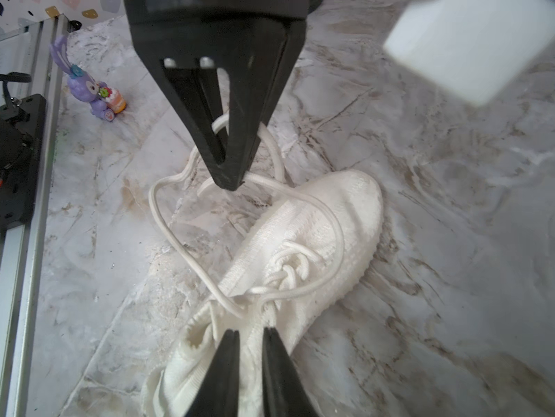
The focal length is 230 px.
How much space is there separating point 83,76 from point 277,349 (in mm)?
348

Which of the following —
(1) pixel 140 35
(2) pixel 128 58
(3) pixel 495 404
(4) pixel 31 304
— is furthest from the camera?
(2) pixel 128 58

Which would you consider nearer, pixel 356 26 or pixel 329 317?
pixel 329 317

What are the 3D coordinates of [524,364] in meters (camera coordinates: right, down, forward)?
(0.177, 0.105, 0.192)

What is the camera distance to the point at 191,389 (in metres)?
0.13

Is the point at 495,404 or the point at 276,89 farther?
the point at 495,404

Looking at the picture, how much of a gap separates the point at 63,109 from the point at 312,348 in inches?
16.94

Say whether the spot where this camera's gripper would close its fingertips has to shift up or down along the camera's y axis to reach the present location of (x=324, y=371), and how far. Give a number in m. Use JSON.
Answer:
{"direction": "down", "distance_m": 0.068}

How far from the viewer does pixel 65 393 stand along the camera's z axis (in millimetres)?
179

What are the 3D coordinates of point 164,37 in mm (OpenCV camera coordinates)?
(-44, -61, 85)

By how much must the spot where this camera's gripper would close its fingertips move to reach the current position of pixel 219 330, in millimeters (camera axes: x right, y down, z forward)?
(-24, 18, 41)

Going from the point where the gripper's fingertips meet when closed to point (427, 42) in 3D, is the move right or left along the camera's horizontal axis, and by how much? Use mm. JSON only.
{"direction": "right", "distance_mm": 45}

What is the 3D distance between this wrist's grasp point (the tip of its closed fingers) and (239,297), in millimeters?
53

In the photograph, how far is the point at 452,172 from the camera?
252 millimetres

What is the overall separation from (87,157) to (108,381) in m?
0.24

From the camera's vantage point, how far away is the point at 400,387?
18.5 cm

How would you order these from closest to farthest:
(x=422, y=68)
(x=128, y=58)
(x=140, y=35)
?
(x=422, y=68), (x=140, y=35), (x=128, y=58)

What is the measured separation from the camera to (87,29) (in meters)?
0.38

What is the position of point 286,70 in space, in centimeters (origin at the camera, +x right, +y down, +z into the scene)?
(0.3, -5.3, 9.7)

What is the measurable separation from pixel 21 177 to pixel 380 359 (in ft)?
1.38

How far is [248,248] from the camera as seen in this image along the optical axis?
19.2 cm

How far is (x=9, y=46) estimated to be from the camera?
0.37 m

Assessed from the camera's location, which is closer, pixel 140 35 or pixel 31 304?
pixel 140 35

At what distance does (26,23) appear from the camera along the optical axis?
38.8cm

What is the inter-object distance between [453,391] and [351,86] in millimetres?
290

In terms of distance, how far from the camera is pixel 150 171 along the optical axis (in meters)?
0.26

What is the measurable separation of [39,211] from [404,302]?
392 mm
